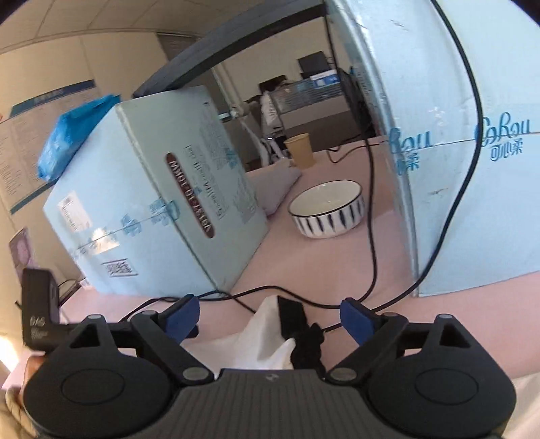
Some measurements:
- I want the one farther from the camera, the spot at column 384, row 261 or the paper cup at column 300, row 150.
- The paper cup at column 300, row 150
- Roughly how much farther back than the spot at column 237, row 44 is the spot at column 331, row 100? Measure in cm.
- 158.7 cm
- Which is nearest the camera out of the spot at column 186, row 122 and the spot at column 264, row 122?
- The spot at column 186, row 122
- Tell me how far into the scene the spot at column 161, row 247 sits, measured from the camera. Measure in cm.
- 30.0 cm
